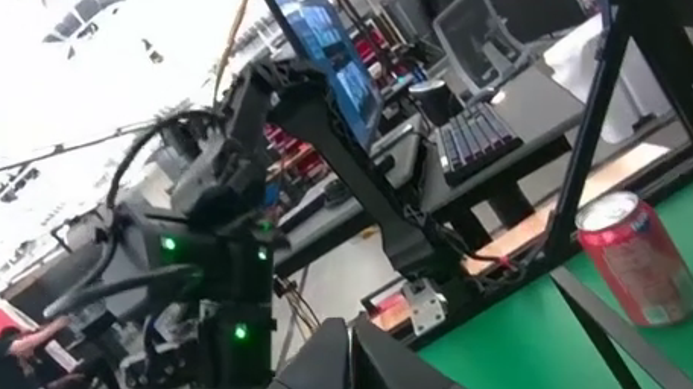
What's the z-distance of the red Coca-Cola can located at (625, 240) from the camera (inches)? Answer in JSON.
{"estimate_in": 16.9}
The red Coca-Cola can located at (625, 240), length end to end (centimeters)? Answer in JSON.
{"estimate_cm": 13.1}
